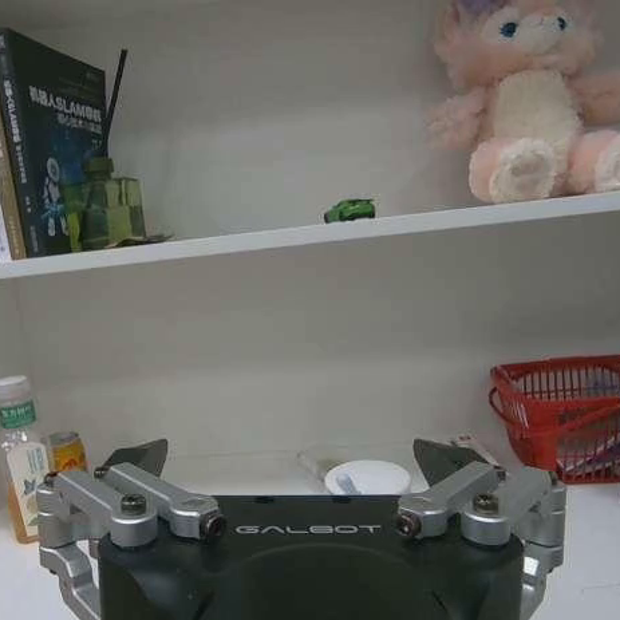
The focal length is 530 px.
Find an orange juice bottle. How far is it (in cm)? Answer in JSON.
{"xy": [23, 454], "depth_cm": 63.3}
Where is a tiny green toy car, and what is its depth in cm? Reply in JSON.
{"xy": [356, 208], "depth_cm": 57.4}
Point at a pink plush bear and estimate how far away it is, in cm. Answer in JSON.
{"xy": [517, 54], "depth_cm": 59.9}
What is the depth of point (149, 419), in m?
0.858
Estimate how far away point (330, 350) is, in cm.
80.7
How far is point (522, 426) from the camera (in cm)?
64.7
